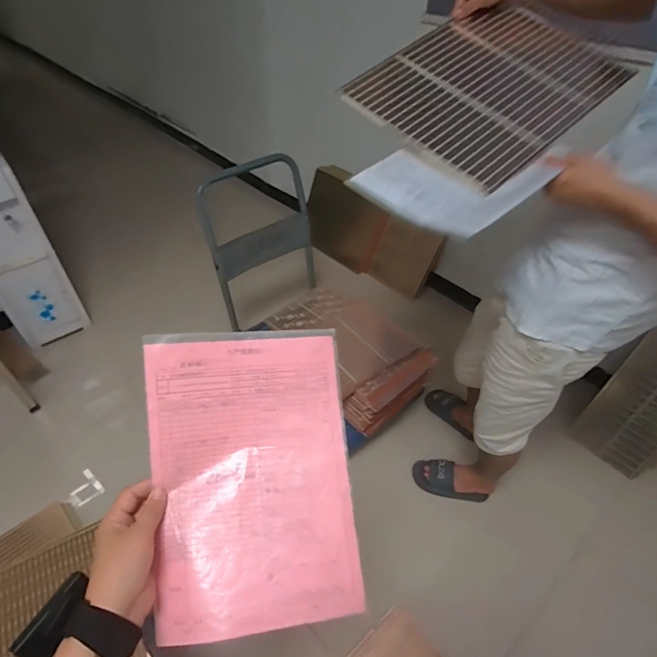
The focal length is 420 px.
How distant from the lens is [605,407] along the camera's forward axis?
1.561 meters

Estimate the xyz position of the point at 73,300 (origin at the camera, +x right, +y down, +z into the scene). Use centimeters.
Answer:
(-113.7, -12.0, 182.0)

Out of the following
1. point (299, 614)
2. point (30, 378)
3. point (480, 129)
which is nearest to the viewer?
point (299, 614)

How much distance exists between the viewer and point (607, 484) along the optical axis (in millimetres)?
1512

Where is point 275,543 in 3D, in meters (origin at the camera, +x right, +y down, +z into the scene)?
(-0.056, 0.224, 0.417)

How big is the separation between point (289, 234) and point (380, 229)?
81.2 centimetres

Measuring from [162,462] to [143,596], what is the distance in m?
0.125

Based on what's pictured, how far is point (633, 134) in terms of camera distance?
24.78 inches

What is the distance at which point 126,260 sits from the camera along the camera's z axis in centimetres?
211.3

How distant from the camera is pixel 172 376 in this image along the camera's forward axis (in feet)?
1.446

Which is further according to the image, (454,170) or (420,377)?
(420,377)

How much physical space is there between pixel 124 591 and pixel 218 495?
119 millimetres

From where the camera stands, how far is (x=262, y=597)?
1.272 feet

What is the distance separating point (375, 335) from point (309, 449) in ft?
6.822

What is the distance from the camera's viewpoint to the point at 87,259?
2143mm

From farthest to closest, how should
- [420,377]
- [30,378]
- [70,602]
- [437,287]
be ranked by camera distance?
1. [437,287]
2. [30,378]
3. [420,377]
4. [70,602]

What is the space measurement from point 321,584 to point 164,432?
0.224 meters

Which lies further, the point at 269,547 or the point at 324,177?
the point at 324,177

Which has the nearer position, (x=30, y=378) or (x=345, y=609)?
(x=345, y=609)

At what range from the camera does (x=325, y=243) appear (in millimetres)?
2496

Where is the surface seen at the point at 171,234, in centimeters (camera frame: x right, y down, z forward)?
(-81.0, -47.7, 214.7)

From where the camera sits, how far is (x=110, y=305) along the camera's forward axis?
198.3 centimetres

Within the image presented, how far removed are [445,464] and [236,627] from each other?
3.963ft
